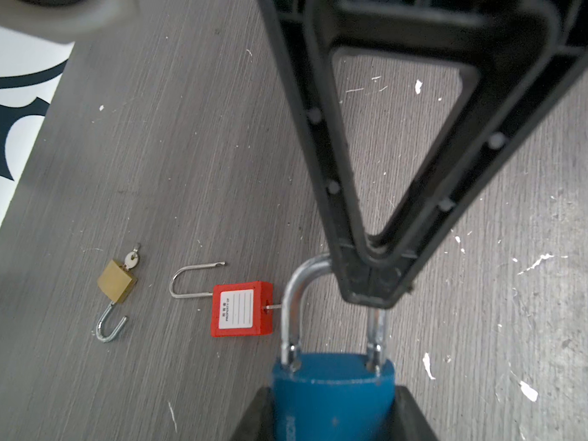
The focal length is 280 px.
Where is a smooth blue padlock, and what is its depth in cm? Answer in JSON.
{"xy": [332, 390], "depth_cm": 8.1}
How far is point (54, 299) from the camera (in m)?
0.313
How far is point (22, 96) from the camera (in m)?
0.408
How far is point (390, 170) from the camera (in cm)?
23.8
